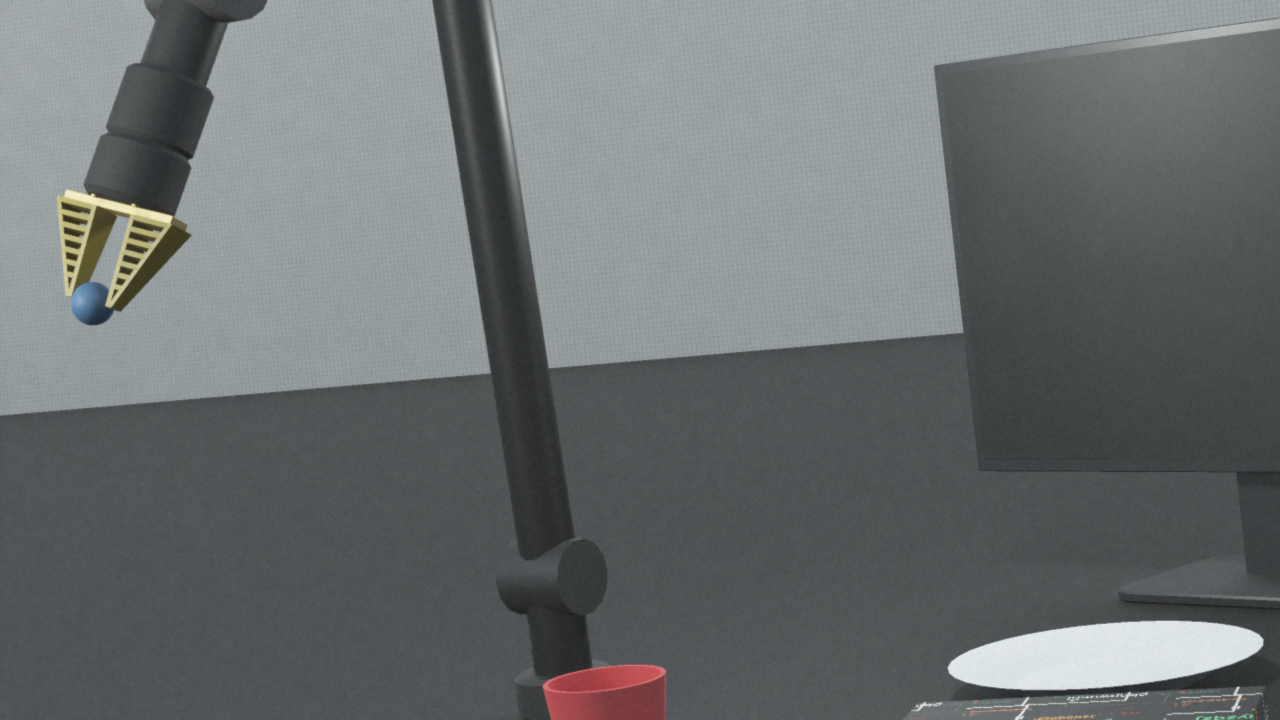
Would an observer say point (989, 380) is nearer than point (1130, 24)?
Yes

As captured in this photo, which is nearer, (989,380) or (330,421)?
(989,380)

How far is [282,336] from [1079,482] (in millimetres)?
3201

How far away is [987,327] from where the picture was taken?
2493 millimetres

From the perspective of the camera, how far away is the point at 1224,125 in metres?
2.277

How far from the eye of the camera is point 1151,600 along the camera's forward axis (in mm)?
2301

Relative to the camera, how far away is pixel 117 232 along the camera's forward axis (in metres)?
6.150

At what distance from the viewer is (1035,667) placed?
81.60 inches

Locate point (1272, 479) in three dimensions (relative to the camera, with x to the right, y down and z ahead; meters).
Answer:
(0.536, 0.101, 2.303)

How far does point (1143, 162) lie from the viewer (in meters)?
2.342

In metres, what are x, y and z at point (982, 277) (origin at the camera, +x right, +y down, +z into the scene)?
(0.314, -0.076, 2.489)

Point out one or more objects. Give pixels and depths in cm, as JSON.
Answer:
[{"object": "ball", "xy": [91, 303], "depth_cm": 178.3}]

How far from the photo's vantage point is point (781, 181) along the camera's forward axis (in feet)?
18.008

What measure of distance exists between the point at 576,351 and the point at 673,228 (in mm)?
347

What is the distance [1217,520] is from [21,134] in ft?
13.465

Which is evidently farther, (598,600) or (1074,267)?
(1074,267)

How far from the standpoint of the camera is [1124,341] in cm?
238.3

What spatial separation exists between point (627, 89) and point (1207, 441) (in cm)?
336.7
